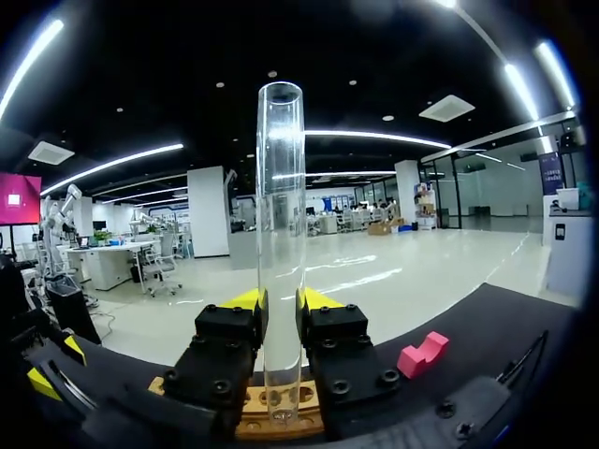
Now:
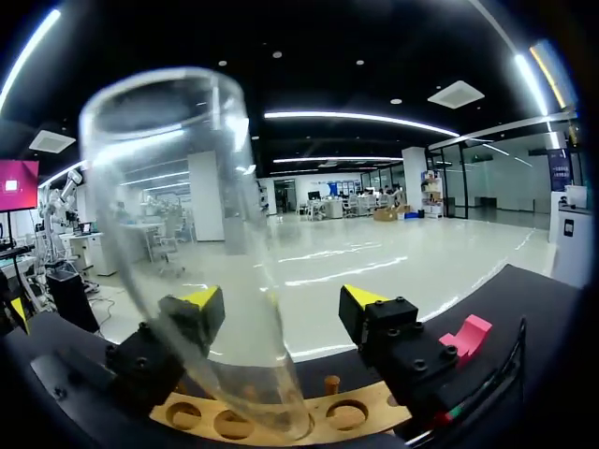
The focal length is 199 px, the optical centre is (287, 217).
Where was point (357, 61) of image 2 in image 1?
[350, 81]
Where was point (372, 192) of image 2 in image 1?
[365, 206]
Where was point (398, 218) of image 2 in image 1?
[392, 231]
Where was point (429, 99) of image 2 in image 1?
[420, 114]
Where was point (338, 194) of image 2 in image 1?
[332, 209]
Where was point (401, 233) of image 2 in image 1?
[394, 246]
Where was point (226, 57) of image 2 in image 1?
[224, 77]
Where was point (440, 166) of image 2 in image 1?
[433, 178]
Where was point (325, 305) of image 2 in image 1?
hidden
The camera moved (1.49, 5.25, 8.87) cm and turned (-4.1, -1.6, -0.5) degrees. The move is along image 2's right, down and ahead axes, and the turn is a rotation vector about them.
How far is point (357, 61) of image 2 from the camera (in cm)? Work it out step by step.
In image 1: (350, 81)
Lens distortion: too large to triangulate
Estimated depth ≈ 223.4 cm
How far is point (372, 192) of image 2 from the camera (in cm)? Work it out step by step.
In image 1: (365, 206)
Lens distortion: too large to triangulate
Estimated depth ≈ 592.6 cm
